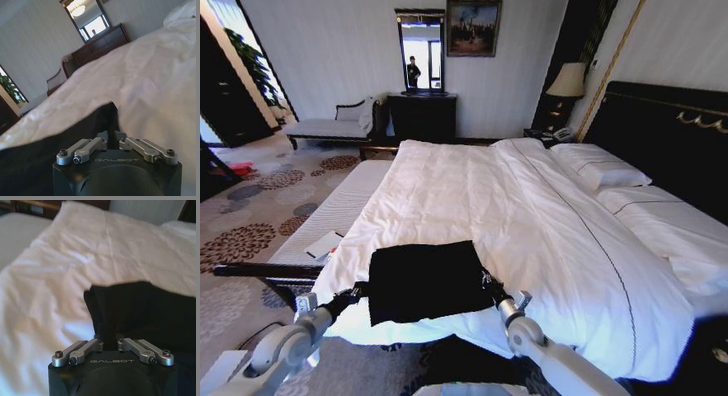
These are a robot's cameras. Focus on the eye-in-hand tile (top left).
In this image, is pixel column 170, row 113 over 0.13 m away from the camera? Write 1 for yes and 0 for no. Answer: 1
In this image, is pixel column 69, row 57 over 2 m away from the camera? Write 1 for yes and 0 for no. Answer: 1
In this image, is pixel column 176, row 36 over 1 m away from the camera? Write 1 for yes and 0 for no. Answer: 0
